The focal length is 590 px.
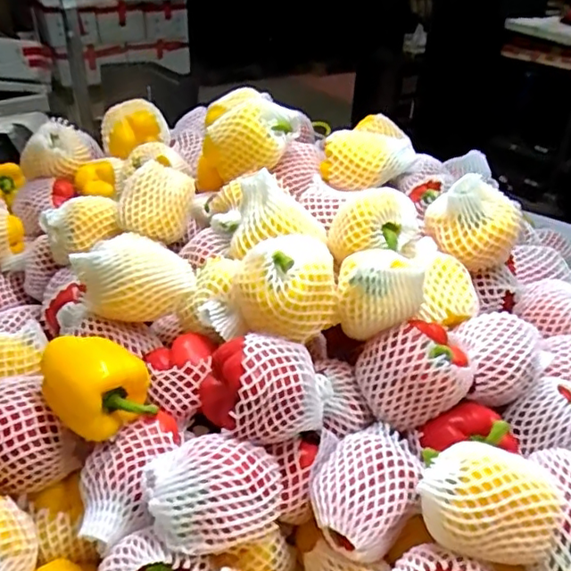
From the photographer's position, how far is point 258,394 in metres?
0.513

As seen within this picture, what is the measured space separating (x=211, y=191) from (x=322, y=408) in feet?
1.154

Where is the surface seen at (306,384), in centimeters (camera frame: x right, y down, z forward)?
(1.9, 9.1, 54.0)

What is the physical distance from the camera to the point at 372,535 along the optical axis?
0.503 metres

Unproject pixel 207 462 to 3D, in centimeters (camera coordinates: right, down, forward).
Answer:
(-6.6, 14.9, 49.4)

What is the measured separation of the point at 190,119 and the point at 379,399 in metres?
0.683

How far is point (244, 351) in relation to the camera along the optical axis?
530mm

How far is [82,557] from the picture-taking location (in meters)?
0.555

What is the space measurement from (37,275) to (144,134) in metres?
0.263

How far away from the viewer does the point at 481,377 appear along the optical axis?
57.6 cm

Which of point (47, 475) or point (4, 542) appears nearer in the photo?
point (4, 542)

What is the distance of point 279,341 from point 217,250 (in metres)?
0.193

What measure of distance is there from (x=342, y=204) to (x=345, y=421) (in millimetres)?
255

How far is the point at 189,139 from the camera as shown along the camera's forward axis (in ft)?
3.091

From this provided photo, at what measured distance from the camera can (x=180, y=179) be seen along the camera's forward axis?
0.734 meters

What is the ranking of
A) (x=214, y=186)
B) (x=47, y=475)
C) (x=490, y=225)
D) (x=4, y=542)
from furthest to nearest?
1. (x=214, y=186)
2. (x=490, y=225)
3. (x=47, y=475)
4. (x=4, y=542)

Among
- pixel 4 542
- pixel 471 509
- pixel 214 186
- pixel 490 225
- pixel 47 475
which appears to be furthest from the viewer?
pixel 214 186

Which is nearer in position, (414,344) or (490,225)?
(414,344)

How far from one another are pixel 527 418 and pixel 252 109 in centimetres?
47.1

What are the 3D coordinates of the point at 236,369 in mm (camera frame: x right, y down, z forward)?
(-43, 75, 521)

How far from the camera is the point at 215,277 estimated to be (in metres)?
0.616

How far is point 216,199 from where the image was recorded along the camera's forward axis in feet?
2.490
